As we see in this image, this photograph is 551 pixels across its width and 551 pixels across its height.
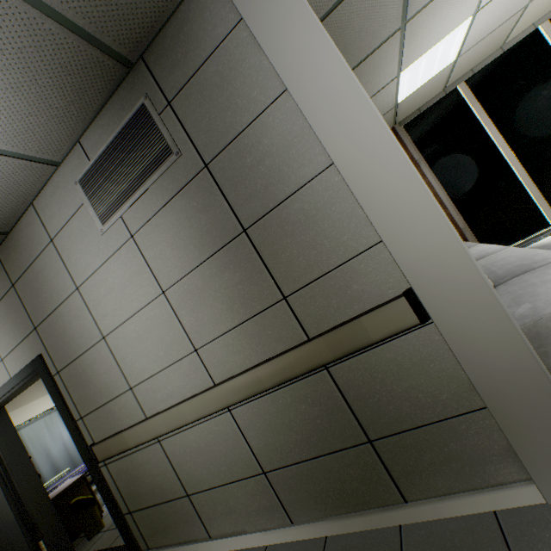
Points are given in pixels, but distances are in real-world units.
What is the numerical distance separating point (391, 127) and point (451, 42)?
1869 mm

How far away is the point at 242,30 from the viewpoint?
5.08ft

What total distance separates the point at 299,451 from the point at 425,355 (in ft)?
3.38

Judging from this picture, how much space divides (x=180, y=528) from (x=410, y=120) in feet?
23.4

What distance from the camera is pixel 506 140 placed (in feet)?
17.1

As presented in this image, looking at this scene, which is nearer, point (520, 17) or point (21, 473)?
point (21, 473)

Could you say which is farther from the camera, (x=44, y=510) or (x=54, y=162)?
(x=44, y=510)

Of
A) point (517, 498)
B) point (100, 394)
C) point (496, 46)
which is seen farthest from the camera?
point (496, 46)

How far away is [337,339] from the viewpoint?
5.09 ft

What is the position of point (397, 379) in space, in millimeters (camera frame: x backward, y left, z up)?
(-1510, -668, -569)

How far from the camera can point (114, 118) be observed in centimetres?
197

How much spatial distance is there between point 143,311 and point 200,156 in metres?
1.23

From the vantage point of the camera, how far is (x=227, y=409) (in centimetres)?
197

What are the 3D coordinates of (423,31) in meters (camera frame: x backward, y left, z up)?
(-3.21, -1.72, 2.84)

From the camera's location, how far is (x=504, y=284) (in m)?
2.29

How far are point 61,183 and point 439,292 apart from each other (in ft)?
9.34

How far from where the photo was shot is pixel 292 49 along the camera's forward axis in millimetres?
1439

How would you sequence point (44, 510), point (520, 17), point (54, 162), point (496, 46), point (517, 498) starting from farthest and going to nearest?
point (496, 46) → point (520, 17) → point (44, 510) → point (54, 162) → point (517, 498)

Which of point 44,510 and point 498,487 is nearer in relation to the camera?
point 498,487

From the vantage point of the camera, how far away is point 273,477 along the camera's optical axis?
1906 millimetres

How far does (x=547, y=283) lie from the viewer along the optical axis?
1884mm

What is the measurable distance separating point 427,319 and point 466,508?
1.04 metres

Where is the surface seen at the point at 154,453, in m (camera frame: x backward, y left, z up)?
(-2.32, 1.02, -1.49)
